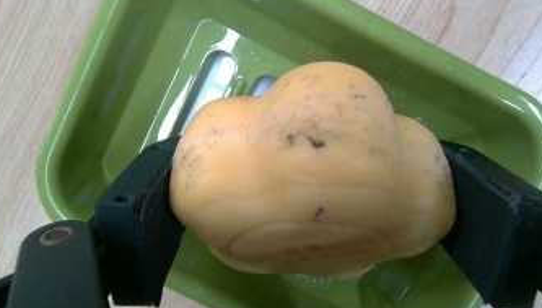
Question: Work out whether the green soap dish at <127, 66> or the orange cloud-shaped soap bar at <313, 176> is the more distant one.
Answer: the green soap dish

Question: farther from camera: pixel <218, 188> than pixel <241, 88>?
Answer: no

Question: how far is it the green soap dish at <127, 66> to pixel <272, 119>
(in centimetres)
Answer: 6.0 centimeters

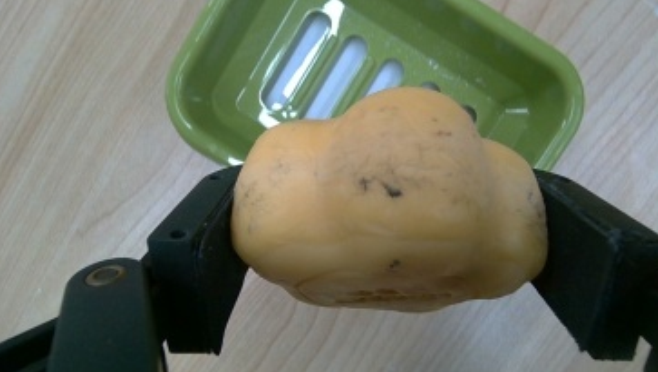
Question: Work out whether the yellow soap bar at <390, 209> or the green soap dish at <231, 24> is the more distant one.
Answer: the green soap dish

Question: farther from camera: pixel <454, 95> than pixel <437, 167>?
Answer: yes

Question: how far is it the yellow soap bar at <390, 209> to pixel <454, 95>
(in centimetres)
Answer: 10.8 centimeters

